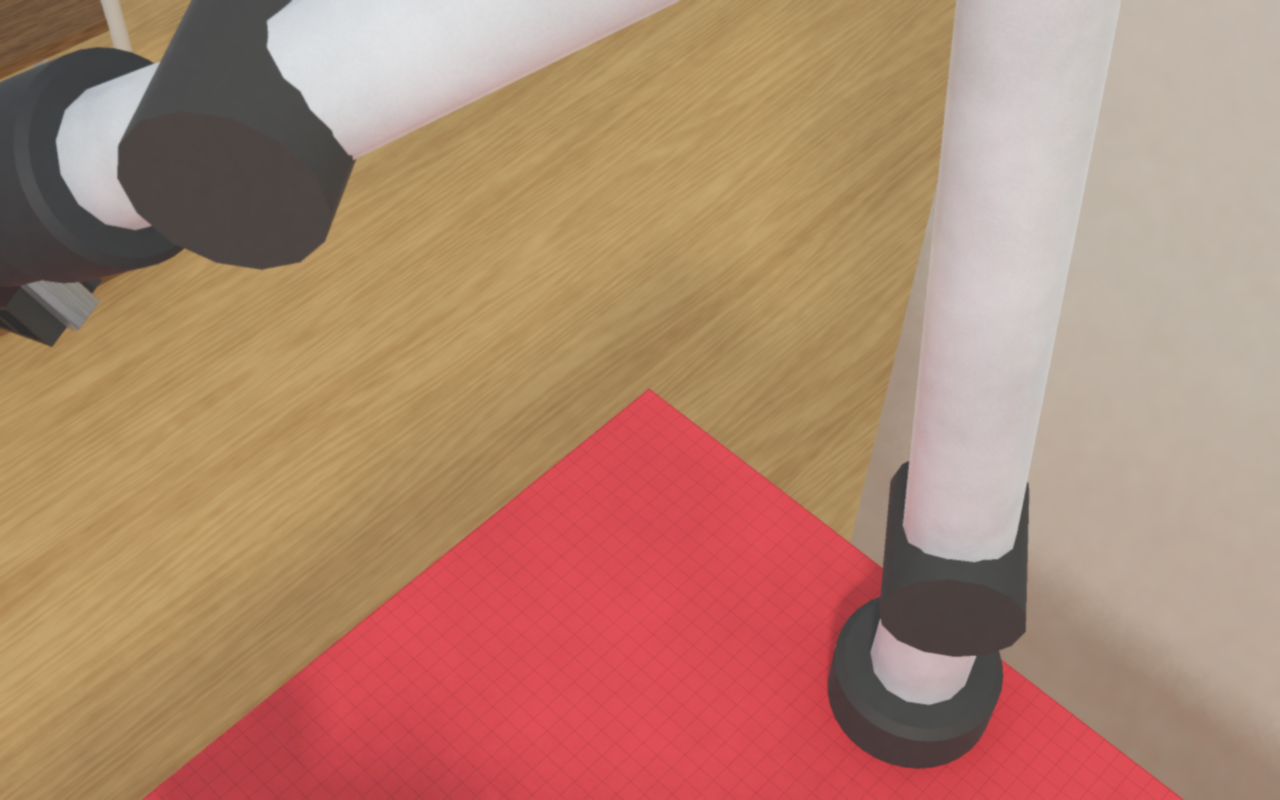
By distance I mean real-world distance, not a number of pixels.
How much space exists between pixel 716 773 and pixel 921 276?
0.47m

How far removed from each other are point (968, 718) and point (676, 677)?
5.28 inches

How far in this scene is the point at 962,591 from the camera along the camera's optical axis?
2.107 ft

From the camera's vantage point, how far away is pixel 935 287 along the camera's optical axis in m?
0.54

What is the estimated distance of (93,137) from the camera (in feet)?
1.56

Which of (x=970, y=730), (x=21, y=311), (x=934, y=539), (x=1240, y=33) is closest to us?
(x=21, y=311)

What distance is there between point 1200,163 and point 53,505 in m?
1.22

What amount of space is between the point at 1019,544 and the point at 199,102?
376 mm

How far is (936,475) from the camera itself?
609 millimetres

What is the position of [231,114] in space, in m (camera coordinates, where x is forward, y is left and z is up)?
(0.418, 0.101, 0.071)

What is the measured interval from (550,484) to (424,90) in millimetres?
427

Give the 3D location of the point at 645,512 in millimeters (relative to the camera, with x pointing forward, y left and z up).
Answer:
(832, -3, -55)

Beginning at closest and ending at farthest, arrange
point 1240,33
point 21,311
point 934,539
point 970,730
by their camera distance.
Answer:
point 21,311 → point 934,539 → point 970,730 → point 1240,33

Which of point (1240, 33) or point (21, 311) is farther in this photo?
point (1240, 33)

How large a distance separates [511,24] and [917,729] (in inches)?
16.35

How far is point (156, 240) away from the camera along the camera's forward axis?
0.51 m

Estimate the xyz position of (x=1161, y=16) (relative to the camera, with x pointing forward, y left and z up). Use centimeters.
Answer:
(85.8, -26.5, 19.5)

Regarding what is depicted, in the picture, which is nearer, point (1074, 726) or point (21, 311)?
point (21, 311)

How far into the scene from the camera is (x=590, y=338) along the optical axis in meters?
1.86

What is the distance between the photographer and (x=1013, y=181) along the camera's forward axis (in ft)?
1.60

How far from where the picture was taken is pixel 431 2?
1.375ft

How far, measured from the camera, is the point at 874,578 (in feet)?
2.67

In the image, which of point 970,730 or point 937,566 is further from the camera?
point 970,730
